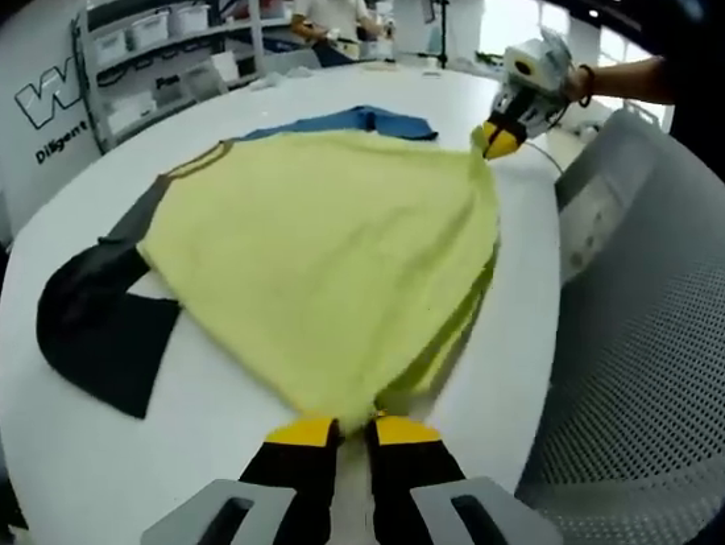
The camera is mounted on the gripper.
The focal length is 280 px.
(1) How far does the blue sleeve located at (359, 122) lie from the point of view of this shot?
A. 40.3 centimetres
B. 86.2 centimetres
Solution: A. 40.3 centimetres
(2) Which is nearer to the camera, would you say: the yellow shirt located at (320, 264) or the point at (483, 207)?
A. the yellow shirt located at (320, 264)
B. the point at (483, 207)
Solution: A. the yellow shirt located at (320, 264)
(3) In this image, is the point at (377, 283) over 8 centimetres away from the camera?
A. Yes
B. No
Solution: A. Yes
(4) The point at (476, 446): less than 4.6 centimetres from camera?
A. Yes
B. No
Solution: B. No
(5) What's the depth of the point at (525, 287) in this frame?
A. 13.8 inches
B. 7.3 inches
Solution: B. 7.3 inches
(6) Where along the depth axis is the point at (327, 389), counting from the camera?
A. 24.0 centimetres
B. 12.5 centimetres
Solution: B. 12.5 centimetres
